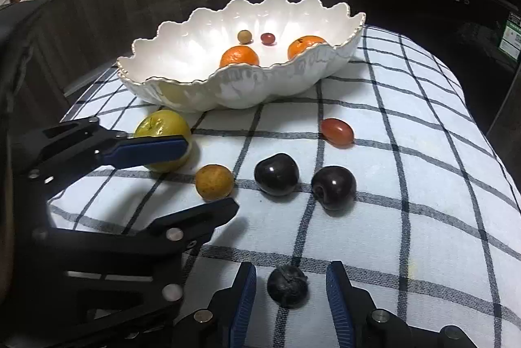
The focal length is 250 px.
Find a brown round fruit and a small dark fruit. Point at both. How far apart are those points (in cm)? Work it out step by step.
Brown round fruit: at (214, 182), depth ≈ 15.1 cm
Small dark fruit: at (287, 286), depth ≈ 12.0 cm
Offset in the image plane ≈ 7.1 cm
Depth offset = 15.1 - 12.0 = 3.1 cm
Straight-line distance = √(offset in the image plane² + depth offset²) = √(7.1² + 3.1²) = 7.7 cm
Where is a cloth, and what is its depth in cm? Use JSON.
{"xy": [430, 205], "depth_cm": 15.0}
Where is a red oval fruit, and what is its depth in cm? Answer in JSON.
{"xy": [336, 131], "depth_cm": 18.2}
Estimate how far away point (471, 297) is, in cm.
10.8
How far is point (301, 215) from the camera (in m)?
0.155
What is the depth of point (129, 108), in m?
0.249
